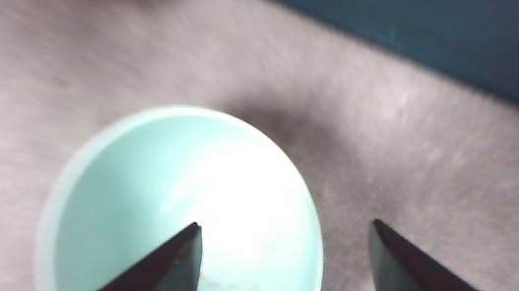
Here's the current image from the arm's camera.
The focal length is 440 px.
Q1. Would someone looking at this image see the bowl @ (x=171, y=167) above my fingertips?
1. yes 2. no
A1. 1

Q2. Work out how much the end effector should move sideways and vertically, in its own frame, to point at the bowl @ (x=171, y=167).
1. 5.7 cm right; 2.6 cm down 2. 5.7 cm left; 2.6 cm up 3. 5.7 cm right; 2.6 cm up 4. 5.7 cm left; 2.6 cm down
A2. 4

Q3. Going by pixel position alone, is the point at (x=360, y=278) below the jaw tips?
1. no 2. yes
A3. 2

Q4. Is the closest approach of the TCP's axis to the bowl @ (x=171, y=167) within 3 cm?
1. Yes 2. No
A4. 2

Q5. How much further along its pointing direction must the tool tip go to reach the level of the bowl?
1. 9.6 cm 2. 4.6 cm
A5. 1

